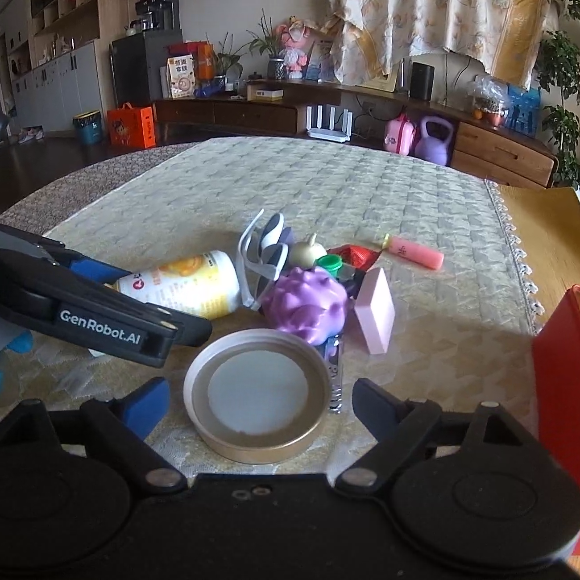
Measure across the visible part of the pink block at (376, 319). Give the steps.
True size ~ 5.3 cm
Opposite edges: (365, 275), (385, 352)
Size in the image = sqrt((385 - 365)**2 + (352 - 275)**2) = 80 px
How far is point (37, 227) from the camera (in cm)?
36.7
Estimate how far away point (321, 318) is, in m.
0.184
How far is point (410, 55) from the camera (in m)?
1.193
